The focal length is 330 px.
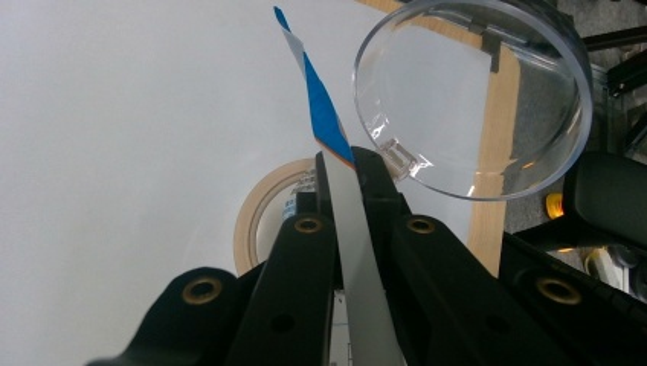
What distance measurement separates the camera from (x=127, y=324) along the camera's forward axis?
20.7cm

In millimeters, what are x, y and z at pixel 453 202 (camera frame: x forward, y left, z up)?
(276, -109, -16)

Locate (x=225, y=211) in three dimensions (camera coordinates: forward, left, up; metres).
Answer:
(0.236, 0.070, -0.020)

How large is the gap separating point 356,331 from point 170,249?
191mm

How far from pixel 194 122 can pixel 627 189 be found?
43.5 centimetres

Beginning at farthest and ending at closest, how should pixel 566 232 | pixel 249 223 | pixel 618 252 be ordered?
pixel 618 252
pixel 566 232
pixel 249 223

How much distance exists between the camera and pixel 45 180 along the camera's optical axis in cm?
21.8

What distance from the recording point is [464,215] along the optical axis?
276 millimetres

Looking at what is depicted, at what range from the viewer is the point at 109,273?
0.212m

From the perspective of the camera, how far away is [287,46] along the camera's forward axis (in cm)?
27.8

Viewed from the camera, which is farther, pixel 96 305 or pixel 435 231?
pixel 96 305

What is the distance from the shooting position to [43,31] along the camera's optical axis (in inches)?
9.52

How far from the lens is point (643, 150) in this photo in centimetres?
114.7

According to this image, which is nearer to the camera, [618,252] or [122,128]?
[122,128]

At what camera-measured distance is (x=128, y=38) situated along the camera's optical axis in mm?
253

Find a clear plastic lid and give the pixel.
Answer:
(473,92)

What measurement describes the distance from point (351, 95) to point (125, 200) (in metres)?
0.188

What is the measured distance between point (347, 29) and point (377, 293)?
0.274 metres
